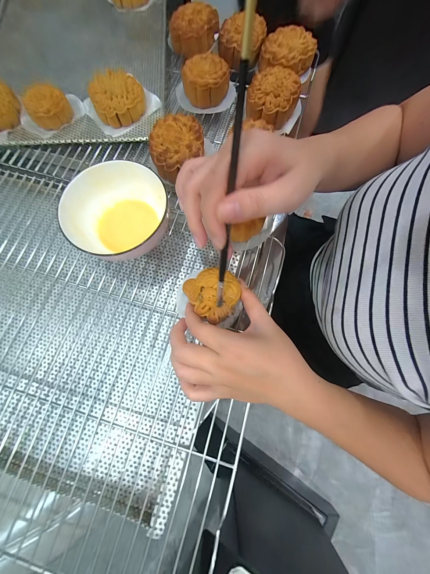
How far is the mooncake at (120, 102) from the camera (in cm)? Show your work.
Endpoints: (117, 69), (117, 128)
Physical size ≈ 9.2 cm
Size in pixels = 128 - 69 = 59 px
Focal length ≈ 210 px
Distance = focal length × physical size / size in pixels = 210 × 9.2 / 59 = 32.7 cm
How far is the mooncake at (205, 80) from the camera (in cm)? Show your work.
Endpoints: (205, 53), (205, 109)
Physical size ≈ 8.9 cm
Size in pixels = 109 - 53 = 56 px
Distance = focal length × physical size / size in pixels = 210 × 8.9 / 56 = 33.4 cm
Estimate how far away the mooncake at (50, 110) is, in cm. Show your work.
Endpoints: (33, 84), (59, 129)
Physical size ≈ 7.9 cm
Size in pixels = √((59 - 33)² + (129 - 84)²) = 52 px
Distance = focal length × physical size / size in pixels = 210 × 7.9 / 52 = 31.9 cm
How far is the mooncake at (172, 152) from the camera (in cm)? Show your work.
Endpoints: (172, 114), (173, 185)
Physical size ≈ 9.9 cm
Size in pixels = √((173 - 172)² + (185 - 114)²) = 71 px
Distance = focal length × physical size / size in pixels = 210 × 9.9 / 71 = 29.3 cm
